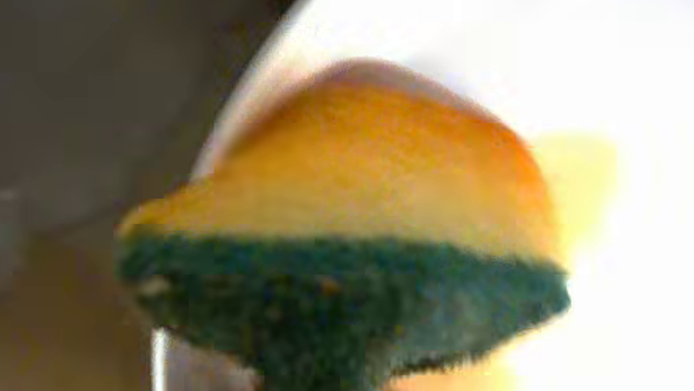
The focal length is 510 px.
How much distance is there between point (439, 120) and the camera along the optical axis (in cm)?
7.5

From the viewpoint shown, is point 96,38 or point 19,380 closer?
point 96,38

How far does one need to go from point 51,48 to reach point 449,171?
0.220 ft

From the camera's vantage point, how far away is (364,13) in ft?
0.225

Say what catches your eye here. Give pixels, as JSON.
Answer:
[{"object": "sponge", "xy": [347, 237]}]

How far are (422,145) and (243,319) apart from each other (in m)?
0.034

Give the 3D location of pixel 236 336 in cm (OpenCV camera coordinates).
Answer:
(-1.4, 1.8, 6.5)

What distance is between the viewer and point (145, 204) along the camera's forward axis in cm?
9.0

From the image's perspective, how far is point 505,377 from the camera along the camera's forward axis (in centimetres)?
9.5

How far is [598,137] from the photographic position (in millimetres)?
79

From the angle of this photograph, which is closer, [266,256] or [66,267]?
[266,256]

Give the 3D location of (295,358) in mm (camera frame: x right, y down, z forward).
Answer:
(-7, 21, 66)

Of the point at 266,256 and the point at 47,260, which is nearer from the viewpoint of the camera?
the point at 266,256

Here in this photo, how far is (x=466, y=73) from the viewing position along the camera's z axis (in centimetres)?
7.5

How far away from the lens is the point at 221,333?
0.210ft

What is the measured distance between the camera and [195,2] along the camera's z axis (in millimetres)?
78

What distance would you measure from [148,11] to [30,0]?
20 mm

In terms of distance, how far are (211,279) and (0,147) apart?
0.187 feet
